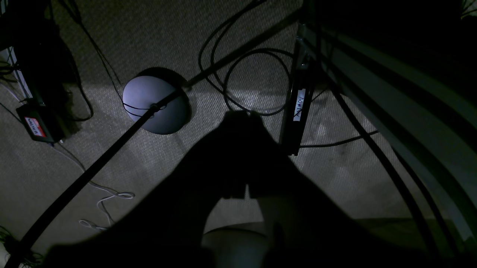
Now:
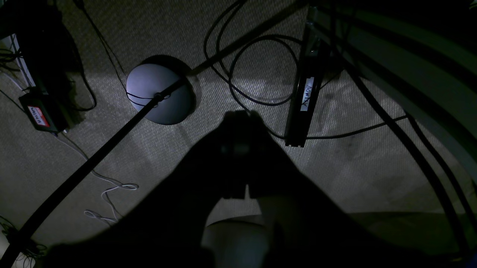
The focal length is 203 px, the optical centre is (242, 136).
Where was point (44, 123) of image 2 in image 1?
[41, 134]
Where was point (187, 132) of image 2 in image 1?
[183, 141]
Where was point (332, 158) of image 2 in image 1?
[326, 166]
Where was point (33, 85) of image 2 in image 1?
[30, 96]
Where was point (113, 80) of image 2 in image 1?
[110, 91]
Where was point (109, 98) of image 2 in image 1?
[105, 108]
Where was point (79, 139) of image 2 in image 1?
[75, 149]
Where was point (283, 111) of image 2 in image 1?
[277, 120]
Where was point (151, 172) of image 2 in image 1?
[148, 181]
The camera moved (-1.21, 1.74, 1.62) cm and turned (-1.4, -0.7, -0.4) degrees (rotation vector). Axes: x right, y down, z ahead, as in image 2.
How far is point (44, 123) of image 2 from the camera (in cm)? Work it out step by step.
In image 1: (41, 134)
Lens distortion: small
Corrected for the turn = (41, 134) rotated by (1.4, 0.7, 0.4) degrees = (46, 128)
Disparity in y = 128 - 123 = 5 px, too small to triangulate
Estimated depth ≈ 80.5 cm
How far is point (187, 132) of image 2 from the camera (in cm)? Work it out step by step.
In image 1: (183, 141)
Lens distortion: small
Corrected for the turn = (183, 141) rotated by (1.4, 0.7, 0.4) degrees = (186, 136)
Disparity in y = 136 - 132 = 4 px, too small to triangulate
Estimated depth ≈ 91.5 cm
